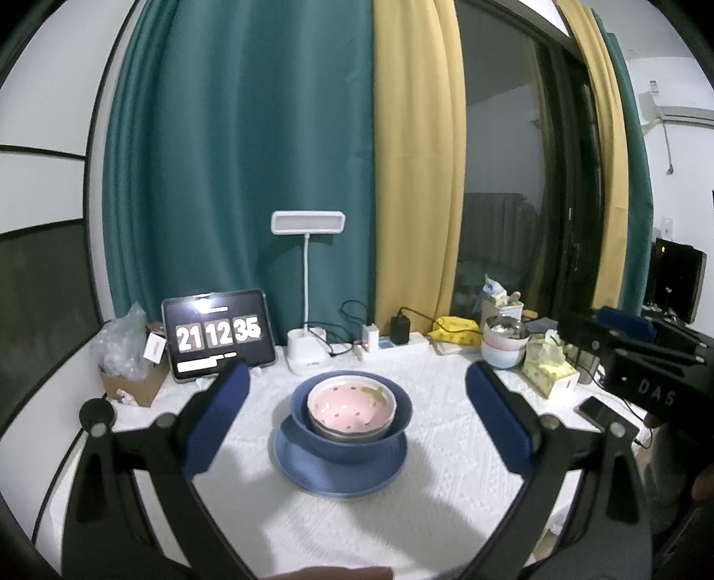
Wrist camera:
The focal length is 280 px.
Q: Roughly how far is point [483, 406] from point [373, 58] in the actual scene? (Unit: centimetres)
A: 73.3 cm
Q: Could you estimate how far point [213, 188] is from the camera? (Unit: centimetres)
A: 52.1 cm
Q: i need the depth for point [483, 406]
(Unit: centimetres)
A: 8.9 cm
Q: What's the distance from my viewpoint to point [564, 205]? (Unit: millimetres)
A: 942 mm
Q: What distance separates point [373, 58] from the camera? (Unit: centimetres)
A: 49.8 cm
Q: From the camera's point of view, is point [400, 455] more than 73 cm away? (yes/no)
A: No
